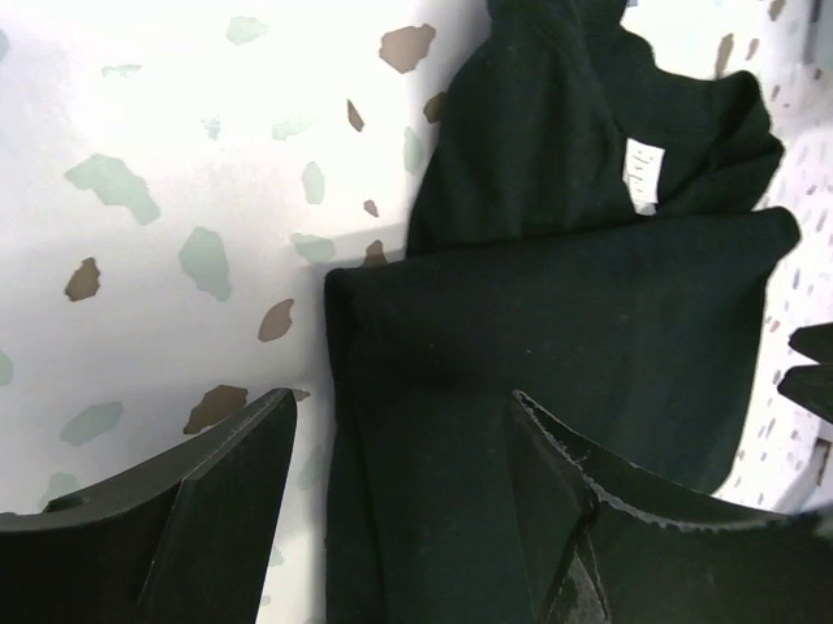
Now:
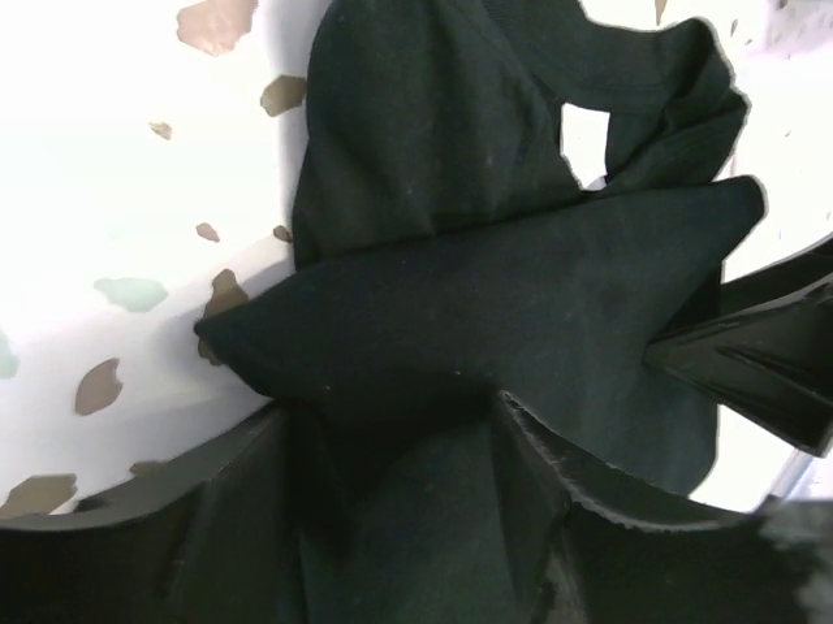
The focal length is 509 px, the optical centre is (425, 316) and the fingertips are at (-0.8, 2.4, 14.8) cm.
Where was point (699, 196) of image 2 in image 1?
[741, 223]
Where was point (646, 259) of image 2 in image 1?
[692, 277]
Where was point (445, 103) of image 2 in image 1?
[550, 135]
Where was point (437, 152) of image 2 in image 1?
[536, 174]
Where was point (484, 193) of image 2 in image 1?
[566, 209]
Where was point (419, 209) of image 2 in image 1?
[514, 218]
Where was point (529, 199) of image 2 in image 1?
[595, 216]
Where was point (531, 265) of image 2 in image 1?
[596, 271]
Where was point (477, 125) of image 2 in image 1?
[569, 154]
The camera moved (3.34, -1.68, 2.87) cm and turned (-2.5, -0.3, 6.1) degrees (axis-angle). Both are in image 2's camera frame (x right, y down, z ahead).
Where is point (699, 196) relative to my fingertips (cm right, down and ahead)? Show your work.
Same point in image 1: (741, 223)
Lens distortion: small
Corrected for the turn = (741, 223) rotated by (2.5, 0.3, -6.1) degrees = (735, 166)
Shift in x = 735 - 699 = 36 px
Pixels from centre = 735 - 425 = 310 px
Depth = (focal length * move right - pixels from centre * move ahead) / shift = (509 * 3.34 - 310 * 2.87) / 36 = (1700.06 - 889.7) / 36 = 810.36 / 36 = 22.5 cm
Right of the camera ~ 12.3 cm
Down from the camera ~ -5.3 cm
Offset = (right, down, depth) - fingertips = (12.3, -5.3, 22.5) - (-0.8, 2.4, 14.8) = (13.1, -7.7, 7.7) cm
Between the fingers? no
